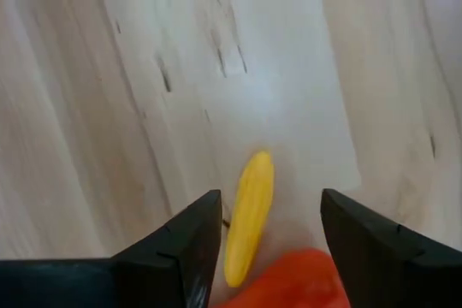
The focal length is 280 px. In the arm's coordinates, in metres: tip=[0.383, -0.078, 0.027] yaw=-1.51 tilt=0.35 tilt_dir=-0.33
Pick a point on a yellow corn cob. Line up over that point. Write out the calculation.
Yellow corn cob: pixel (254, 193)
Spot straight below the gripper: (262, 194)
Error right in the picture ~ -0.004 m
Error up in the picture ~ 0.001 m
Picture right, in the arm's axes = (cos(yaw), sin(yaw)) = (cos(-1.51), sin(-1.51)) = (0.061, -0.998)
Picture up, in the arm's axes = (-sin(yaw), cos(yaw)) = (0.998, 0.061)
Move = error right * picture right + error up * picture up = -0.004 * (0.061, -0.998) + 0.001 * (0.998, 0.061) = (0.001, 0.004) m
Goal = tip + move = (0.383, -0.078) + (0.001, 0.004) = (0.384, -0.074) m
Distance to move = sqrt(0.001**2 + 0.004**2) = 0.004 m
Lined up to begin with (within 0.02 m)? 0.004 < 0.02, so yes
